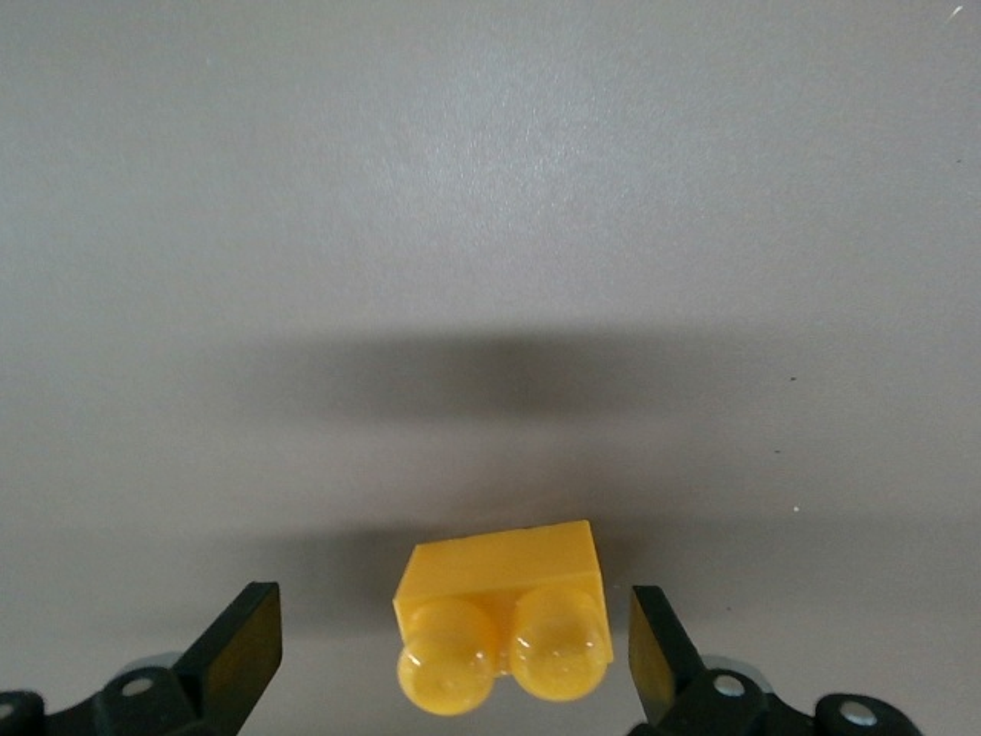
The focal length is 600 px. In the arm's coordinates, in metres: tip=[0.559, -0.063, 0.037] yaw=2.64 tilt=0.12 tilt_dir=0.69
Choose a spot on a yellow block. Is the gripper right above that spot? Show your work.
Yellow block: at (495, 604)
Spot straight below the gripper: (466, 552)
Gap right in the picture ≈ 0.010 m
Gap up in the picture ≈ -0.008 m
Picture right, in the arm's axes = (cos(yaw), sin(yaw)) = (cos(2.64), sin(2.64)) = (-0.877, 0.481)
Picture up, in the arm's axes = (-sin(yaw), cos(yaw)) = (-0.481, -0.877)
Move = gap right × picture right + gap up × picture up = 0.010 × (-0.877, 0.481) + (-0.008) × (-0.481, -0.877) = (-0.005, 0.012) m
Goal = tip + move = (0.559, -0.063) + (-0.005, 0.012) = (0.554, -0.051) m
Distance to move = √((-0.005)² + 0.012²) = 0.013 m
Lined up (within 0.02 m)? 0.013 < 0.02, so yes
